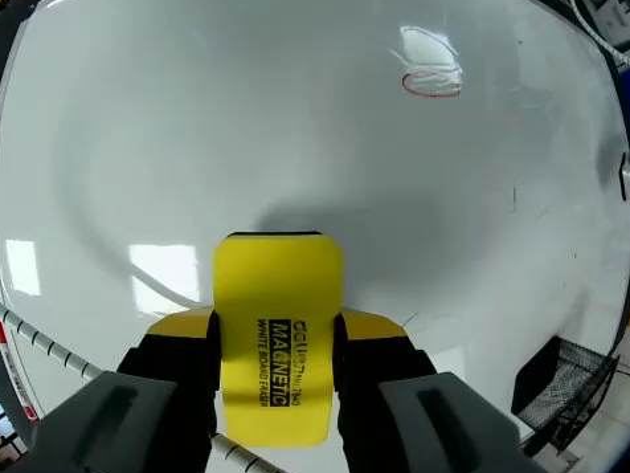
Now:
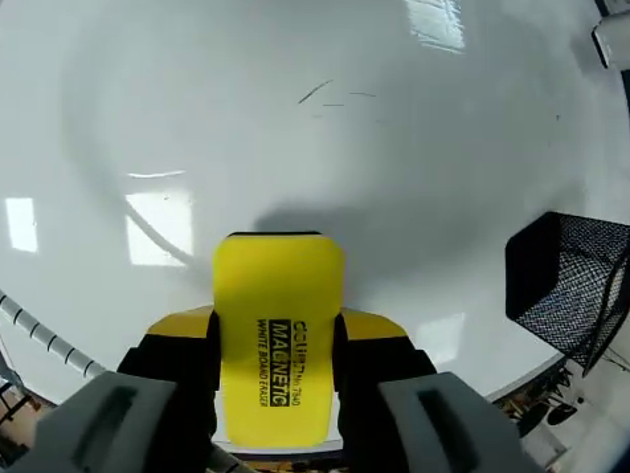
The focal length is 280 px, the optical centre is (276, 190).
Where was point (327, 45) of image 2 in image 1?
[422, 278]
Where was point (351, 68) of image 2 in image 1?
[437, 295]
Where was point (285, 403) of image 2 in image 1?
moved
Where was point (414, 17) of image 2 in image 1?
[490, 223]
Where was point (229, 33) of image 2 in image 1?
hidden
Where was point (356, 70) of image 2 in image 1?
[440, 296]
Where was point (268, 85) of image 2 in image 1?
hidden
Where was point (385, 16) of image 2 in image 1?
[469, 231]
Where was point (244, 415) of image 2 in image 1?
moved
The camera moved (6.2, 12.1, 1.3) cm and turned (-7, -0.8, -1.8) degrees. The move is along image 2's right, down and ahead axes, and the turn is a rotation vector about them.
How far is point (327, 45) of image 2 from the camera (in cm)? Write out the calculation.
In image 1: (422, 278)
Lens distortion: too large to triangulate
Depth by eye ≈ 14.2 cm
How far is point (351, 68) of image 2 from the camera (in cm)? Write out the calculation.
In image 1: (437, 295)
Lens distortion: too large to triangulate
Depth by eye ≈ 14.3 cm
